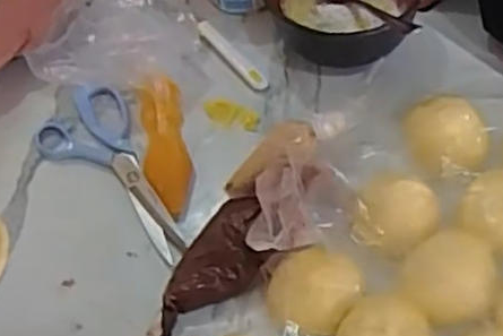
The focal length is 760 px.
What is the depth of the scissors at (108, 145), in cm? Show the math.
Opposite edges: (43, 124), (187, 246)
Actual span parallel to the image plane ≈ 15.8 cm
Apparent span = √((187 − 43)² + (246 − 124)²) = 189 px
Depth = focal length × actual span / apparent span = 760 × 15.8 / 189 = 63.5 cm
